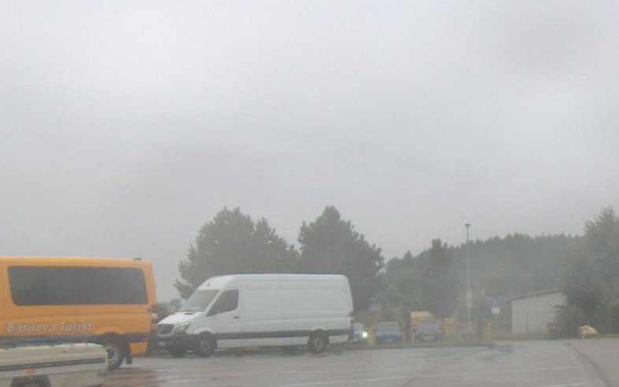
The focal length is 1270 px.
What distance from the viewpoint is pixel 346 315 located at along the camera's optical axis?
44.1 m

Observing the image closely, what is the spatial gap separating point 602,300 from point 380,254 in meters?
28.2

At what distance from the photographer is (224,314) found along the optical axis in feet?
136

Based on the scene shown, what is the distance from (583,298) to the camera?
246 feet

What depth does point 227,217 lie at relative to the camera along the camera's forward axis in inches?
1900

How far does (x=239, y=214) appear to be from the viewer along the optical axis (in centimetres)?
4828

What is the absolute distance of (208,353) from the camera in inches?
1615

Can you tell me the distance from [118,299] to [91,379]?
40.0ft

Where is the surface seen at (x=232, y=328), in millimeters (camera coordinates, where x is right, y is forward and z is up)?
(-2456, 41641, -4170)

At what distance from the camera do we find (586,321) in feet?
252

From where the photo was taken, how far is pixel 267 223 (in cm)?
4875

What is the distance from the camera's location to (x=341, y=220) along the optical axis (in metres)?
52.4

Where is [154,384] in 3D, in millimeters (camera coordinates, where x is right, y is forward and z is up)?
(-3351, 28153, -3945)

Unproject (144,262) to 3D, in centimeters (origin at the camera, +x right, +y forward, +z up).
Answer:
(-355, 2840, -144)
